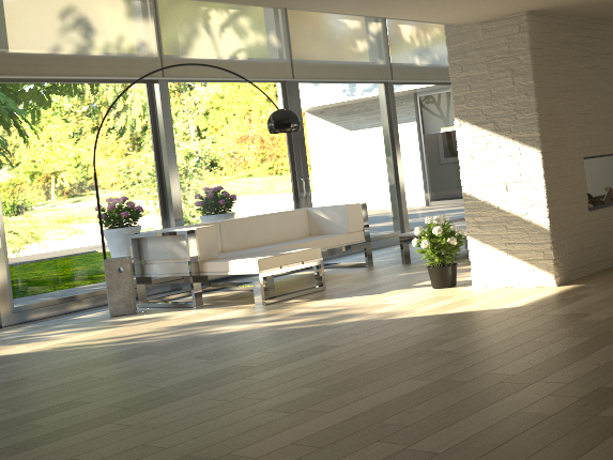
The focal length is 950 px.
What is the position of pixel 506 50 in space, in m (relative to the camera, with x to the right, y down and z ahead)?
(1.43, -1.28, 6.66)

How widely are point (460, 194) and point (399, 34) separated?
2545 mm

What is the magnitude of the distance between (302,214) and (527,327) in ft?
15.5

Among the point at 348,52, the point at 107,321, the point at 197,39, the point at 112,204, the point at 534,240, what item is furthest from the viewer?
the point at 348,52

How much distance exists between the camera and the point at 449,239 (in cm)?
718

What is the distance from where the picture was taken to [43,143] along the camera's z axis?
8446 millimetres

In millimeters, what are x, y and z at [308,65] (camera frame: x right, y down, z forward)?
(26, -1893, 10875)

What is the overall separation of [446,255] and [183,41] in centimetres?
383

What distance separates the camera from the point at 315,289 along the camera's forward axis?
7968mm

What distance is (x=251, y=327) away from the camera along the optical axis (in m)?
6.43

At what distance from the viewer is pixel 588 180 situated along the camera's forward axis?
1603cm

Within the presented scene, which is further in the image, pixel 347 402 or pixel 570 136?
pixel 570 136

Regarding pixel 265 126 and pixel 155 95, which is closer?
pixel 155 95

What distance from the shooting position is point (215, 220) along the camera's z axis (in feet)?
32.1

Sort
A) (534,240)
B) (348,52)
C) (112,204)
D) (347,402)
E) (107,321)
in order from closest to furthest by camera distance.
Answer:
(347,402) → (534,240) → (107,321) → (112,204) → (348,52)

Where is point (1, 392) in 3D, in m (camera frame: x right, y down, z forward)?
(-1.63, 0.87, 5.22)

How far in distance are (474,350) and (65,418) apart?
198 cm

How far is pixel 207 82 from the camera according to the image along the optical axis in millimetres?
9791

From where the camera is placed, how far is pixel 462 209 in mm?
13422

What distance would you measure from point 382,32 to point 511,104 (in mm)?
5535

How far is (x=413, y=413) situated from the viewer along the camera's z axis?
3704mm

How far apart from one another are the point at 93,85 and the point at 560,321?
17.3 ft
